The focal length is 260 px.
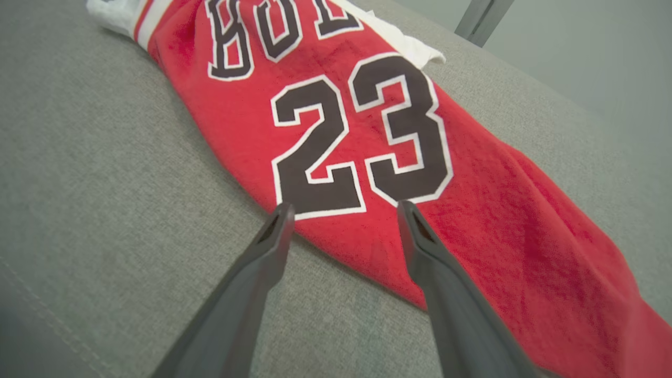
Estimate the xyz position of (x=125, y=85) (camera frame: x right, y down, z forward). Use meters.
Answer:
(-0.138, -0.067, 0.164)

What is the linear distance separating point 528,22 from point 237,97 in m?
0.638

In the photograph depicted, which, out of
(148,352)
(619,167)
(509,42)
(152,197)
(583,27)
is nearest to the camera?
(148,352)

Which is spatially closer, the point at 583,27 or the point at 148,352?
the point at 148,352

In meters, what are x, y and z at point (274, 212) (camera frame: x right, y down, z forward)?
(-0.024, 0.010, 0.100)

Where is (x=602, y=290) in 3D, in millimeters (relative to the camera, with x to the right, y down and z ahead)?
(119, 46, 112)

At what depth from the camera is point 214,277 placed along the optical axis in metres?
0.124

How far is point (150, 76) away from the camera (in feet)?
0.558

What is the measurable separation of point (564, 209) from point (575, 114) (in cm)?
22.1

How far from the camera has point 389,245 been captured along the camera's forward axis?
128 millimetres

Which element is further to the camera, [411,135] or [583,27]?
[583,27]

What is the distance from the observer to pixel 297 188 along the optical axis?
5.18 inches

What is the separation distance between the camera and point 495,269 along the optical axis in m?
0.126

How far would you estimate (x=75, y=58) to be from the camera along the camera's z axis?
168 mm

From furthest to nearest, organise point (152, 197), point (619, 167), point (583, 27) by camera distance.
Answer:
point (583, 27) > point (619, 167) > point (152, 197)

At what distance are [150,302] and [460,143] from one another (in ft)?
0.543

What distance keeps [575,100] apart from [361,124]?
65.8cm

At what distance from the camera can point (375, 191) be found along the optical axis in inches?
5.28

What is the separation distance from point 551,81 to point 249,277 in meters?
0.724

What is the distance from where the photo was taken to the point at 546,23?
0.491 metres

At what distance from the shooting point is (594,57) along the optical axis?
1.580 ft

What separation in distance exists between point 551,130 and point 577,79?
439 millimetres

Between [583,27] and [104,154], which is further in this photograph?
[583,27]
